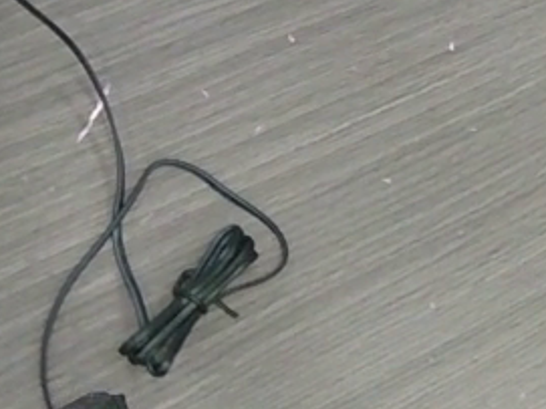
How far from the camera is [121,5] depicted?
1.190 feet

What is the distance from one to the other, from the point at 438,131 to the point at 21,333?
0.579 feet

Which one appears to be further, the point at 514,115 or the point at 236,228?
the point at 514,115

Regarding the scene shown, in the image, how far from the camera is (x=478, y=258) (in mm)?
338

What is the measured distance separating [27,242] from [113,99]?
64 millimetres

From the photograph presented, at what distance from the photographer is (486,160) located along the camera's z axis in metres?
0.353

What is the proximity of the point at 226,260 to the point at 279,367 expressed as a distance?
4.4 cm

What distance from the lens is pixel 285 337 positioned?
321 mm

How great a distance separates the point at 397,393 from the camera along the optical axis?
317 millimetres

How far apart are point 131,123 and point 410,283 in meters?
0.121

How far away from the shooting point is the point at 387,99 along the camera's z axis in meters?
0.359

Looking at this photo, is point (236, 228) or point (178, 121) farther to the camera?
point (178, 121)

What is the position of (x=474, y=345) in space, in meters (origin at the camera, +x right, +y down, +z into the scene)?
(0.078, 0.054, 0.326)

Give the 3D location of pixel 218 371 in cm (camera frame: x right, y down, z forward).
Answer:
(-1.9, 6.0, 31.5)

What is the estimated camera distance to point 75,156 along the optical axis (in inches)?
13.35

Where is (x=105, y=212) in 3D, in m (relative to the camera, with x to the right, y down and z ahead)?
(-0.060, 0.004, 0.332)

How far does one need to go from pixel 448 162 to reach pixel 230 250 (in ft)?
0.328

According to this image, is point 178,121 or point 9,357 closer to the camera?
point 9,357

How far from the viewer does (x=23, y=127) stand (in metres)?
0.341

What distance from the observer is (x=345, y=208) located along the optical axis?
0.341m

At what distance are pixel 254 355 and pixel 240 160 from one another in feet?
0.250
